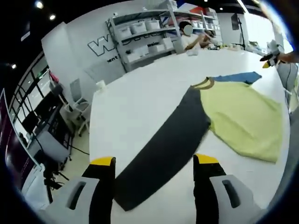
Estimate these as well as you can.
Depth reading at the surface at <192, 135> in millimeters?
approximately 225 millimetres
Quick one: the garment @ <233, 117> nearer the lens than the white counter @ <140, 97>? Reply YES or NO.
YES
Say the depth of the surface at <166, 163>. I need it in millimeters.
approximately 197 millimetres
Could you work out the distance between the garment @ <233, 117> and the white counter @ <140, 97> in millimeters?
approximately 382 millimetres
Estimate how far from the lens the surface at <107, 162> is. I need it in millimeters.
approximately 87 millimetres
